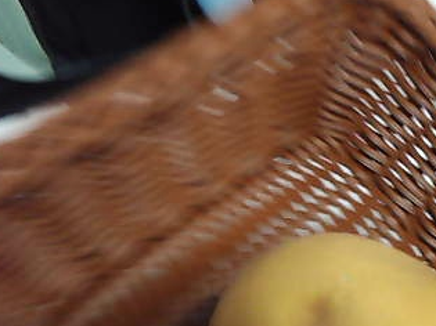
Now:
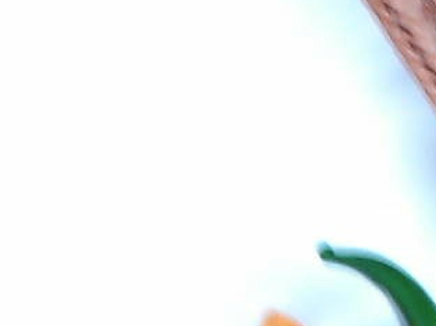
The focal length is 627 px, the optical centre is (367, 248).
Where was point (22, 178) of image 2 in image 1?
out of view
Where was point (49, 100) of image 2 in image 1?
out of view
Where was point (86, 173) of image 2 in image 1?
out of view
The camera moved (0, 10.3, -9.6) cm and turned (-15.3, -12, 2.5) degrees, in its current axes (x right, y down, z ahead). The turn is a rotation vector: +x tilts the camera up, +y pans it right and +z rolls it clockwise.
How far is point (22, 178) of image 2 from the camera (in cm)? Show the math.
In image 1: out of view, so can't triangulate
Depth ≈ 47.4 cm
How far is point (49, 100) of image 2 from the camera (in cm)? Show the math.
In image 1: out of view, so can't triangulate
Depth ≈ 49.3 cm
